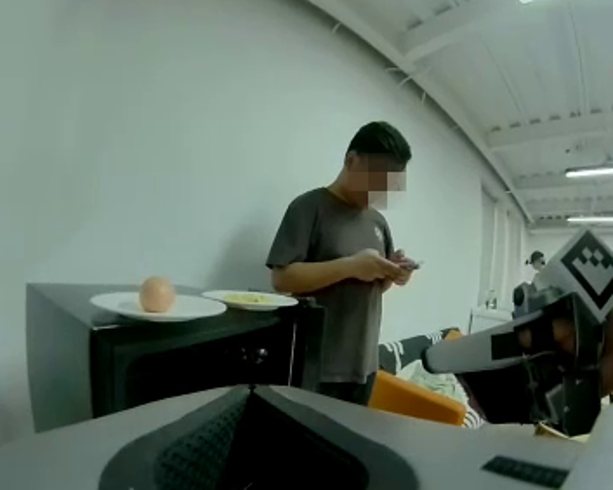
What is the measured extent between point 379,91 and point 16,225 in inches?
94.54

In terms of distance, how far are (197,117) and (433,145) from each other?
2.216 meters

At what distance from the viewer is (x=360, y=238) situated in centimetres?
108.4

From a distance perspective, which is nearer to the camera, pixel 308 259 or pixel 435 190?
pixel 308 259

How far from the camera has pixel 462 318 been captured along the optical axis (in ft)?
8.928

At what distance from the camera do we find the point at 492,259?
130.88 inches

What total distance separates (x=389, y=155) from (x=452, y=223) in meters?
1.949

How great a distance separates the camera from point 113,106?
0.828 m

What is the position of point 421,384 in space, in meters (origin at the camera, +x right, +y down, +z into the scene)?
(0.822, 0.943, 1.665)

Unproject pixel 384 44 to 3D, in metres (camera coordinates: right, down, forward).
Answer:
(0.665, -1.546, 1.796)

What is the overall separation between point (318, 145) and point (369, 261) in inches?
33.85

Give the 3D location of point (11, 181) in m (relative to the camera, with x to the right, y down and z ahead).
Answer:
(-1.039, -0.254, 0.568)

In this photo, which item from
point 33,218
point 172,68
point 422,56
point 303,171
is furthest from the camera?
point 422,56

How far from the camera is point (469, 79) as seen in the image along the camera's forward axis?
7.317ft

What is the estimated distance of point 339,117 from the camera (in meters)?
1.633

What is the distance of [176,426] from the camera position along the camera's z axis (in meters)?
0.065

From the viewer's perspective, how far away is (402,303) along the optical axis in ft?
6.402

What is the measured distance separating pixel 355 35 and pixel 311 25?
18.96 inches

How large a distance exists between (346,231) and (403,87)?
1937 millimetres

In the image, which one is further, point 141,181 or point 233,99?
point 233,99

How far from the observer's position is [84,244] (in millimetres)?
759

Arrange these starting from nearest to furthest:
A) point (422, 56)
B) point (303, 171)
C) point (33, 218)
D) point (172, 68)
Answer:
1. point (33, 218)
2. point (172, 68)
3. point (303, 171)
4. point (422, 56)

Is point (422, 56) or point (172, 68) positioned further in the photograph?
point (422, 56)
